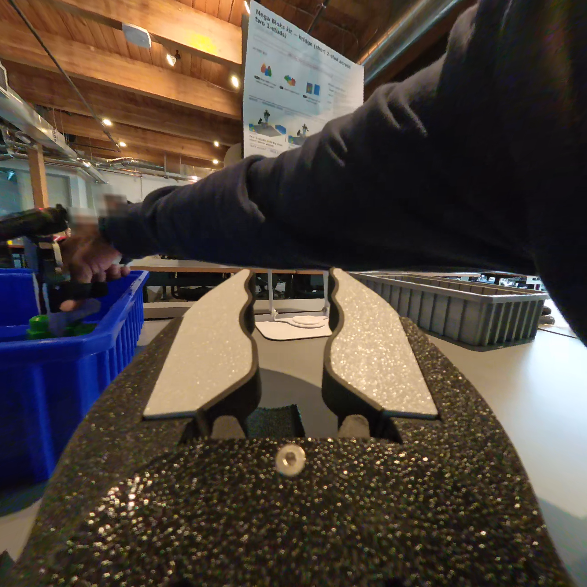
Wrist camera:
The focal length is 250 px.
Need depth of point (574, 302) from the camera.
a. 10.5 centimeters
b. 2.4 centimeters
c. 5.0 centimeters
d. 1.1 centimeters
a. 10.5 centimeters
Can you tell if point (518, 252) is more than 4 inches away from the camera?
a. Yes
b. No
a. Yes
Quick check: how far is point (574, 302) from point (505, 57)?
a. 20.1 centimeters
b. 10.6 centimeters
b. 10.6 centimeters
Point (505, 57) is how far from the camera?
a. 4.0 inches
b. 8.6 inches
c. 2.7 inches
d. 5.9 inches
a. 4.0 inches
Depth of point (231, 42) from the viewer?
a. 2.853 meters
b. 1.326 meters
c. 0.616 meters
a. 2.853 meters
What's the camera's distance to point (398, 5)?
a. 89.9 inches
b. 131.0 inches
a. 89.9 inches
